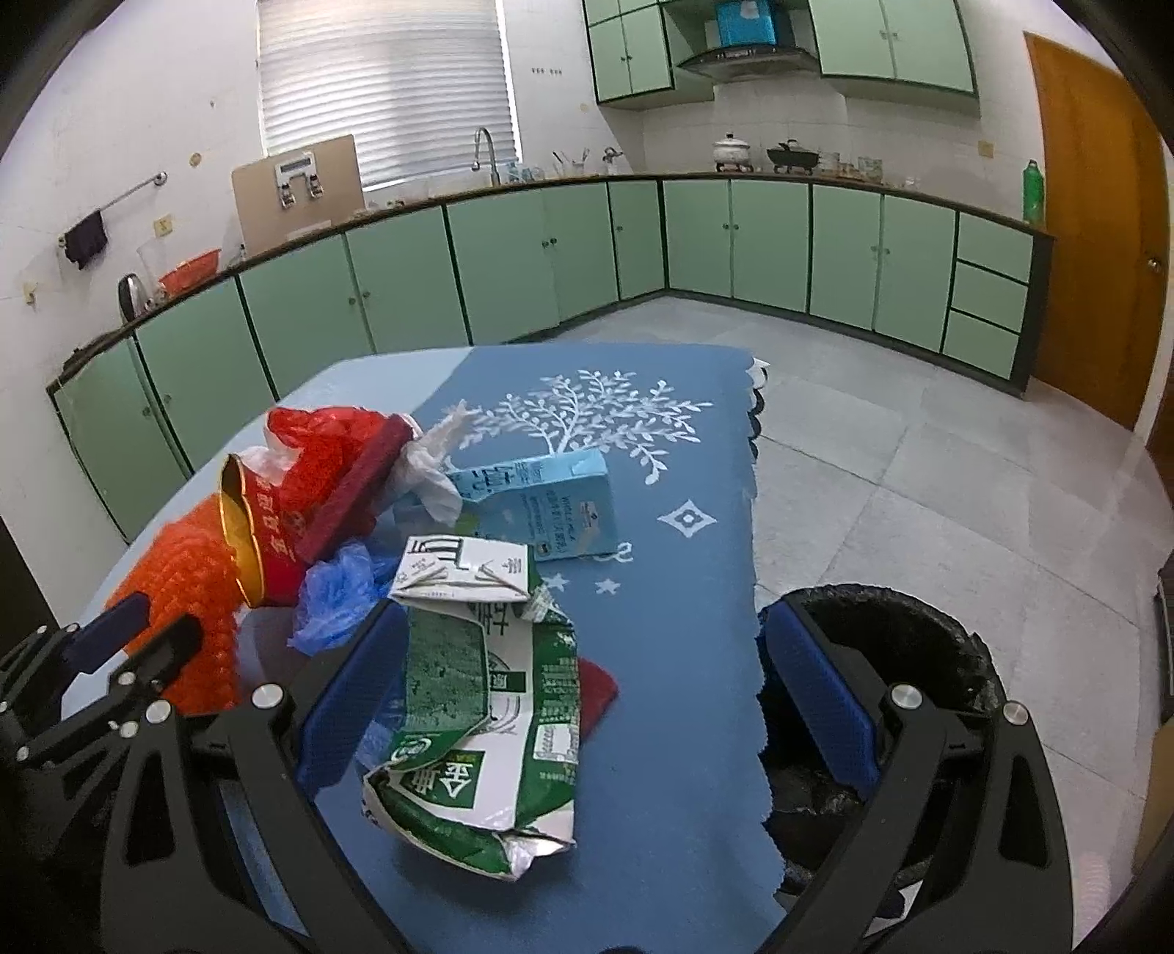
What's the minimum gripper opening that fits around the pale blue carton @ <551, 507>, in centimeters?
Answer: 7.3 centimeters
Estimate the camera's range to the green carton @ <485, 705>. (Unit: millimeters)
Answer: Roughly 150 millimeters.
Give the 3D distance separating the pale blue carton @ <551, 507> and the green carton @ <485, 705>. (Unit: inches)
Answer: Estimated: 4.3 inches.
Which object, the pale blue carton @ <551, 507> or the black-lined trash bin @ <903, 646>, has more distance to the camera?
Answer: the black-lined trash bin
